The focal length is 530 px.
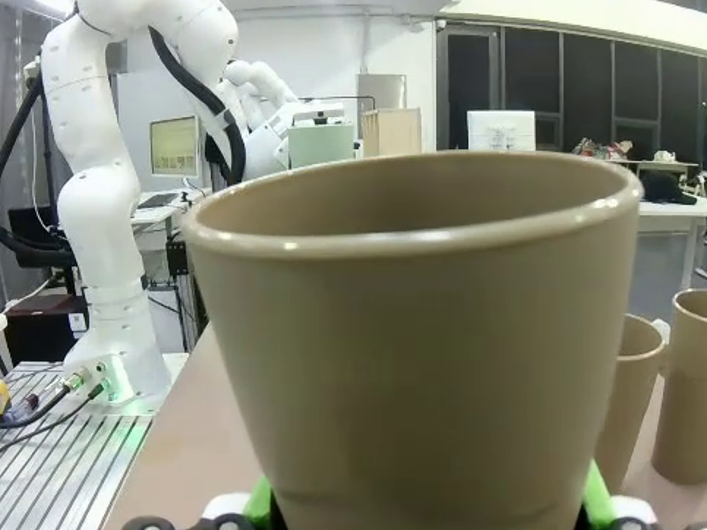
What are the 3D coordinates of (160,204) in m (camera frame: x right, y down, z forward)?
(-1.068, -0.338, 2.755)

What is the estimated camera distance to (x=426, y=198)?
11.6 centimetres

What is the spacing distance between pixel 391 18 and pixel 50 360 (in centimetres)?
511.6

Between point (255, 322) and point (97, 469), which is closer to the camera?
point (255, 322)

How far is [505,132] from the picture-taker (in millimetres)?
5155

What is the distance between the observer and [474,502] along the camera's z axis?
6.9cm

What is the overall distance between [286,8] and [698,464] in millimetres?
6094

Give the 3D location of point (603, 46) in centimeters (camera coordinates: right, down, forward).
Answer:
(308.7, -279.4, 567.1)

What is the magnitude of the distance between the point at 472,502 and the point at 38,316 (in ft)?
8.09

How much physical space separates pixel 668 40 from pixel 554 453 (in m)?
7.00

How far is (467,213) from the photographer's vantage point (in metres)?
0.11

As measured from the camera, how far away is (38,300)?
2.25 metres

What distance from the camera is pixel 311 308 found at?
0.195ft

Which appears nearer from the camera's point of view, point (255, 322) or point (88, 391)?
point (255, 322)

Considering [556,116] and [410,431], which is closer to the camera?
[410,431]

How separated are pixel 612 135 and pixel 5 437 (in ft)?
22.41

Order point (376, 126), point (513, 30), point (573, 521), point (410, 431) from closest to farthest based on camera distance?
point (410, 431), point (573, 521), point (376, 126), point (513, 30)

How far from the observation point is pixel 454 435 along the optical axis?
64mm

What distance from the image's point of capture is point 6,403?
0.79 meters

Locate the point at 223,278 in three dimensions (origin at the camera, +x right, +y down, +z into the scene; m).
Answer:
(-0.017, 0.002, 0.065)

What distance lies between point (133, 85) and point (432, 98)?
130.77 inches

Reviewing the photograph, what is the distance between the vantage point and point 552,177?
9.6 cm

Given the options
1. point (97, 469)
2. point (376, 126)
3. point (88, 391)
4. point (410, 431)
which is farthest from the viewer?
point (376, 126)
